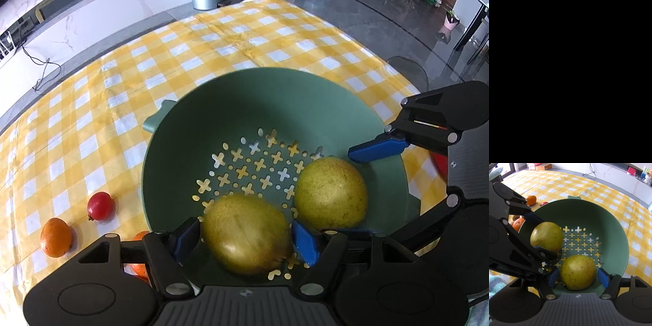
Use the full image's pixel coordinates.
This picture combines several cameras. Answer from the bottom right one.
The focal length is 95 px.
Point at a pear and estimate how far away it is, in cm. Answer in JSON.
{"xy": [577, 272], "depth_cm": 12.4}
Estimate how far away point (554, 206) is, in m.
0.187
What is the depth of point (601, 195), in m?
0.344
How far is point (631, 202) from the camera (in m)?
0.357
